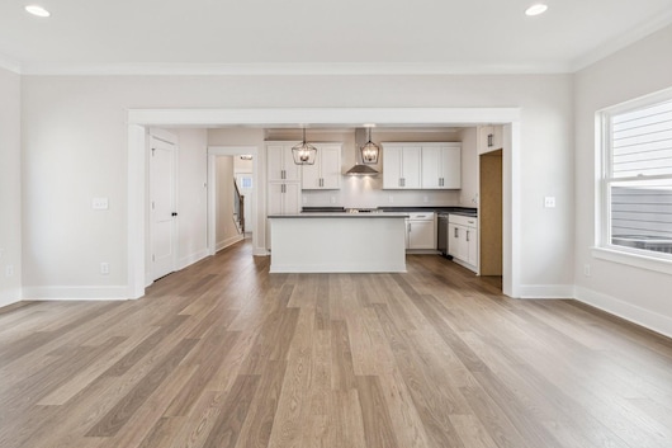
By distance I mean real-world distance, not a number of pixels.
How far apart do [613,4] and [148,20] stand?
3726 mm

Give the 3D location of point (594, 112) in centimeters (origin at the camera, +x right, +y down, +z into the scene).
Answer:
(272, -119, 409)

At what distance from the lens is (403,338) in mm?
3145

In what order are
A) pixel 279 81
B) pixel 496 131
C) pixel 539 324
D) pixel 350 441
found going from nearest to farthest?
pixel 350 441 → pixel 539 324 → pixel 279 81 → pixel 496 131

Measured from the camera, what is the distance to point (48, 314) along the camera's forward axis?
12.2ft

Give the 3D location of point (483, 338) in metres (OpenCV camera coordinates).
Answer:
(1.20, 0.92, 3.18)

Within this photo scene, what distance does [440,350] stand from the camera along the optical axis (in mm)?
2896

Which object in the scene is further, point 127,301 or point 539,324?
point 127,301

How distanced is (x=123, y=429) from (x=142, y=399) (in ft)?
0.97

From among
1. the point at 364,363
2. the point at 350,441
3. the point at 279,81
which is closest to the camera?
the point at 350,441

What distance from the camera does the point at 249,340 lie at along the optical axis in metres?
3.05

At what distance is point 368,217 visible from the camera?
5993 millimetres

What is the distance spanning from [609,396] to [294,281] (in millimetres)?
3730

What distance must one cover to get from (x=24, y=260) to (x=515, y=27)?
5629mm

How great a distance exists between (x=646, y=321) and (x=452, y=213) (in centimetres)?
384

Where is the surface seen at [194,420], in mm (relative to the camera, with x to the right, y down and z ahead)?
(-721, 993, 1939)

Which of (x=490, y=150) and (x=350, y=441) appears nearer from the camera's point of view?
(x=350, y=441)

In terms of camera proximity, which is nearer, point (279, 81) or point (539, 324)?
point (539, 324)

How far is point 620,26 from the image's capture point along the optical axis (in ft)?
11.1

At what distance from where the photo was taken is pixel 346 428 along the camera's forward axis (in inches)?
74.9

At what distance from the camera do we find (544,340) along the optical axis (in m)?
3.15

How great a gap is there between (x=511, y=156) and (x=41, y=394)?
15.3ft

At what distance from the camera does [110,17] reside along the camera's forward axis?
298cm
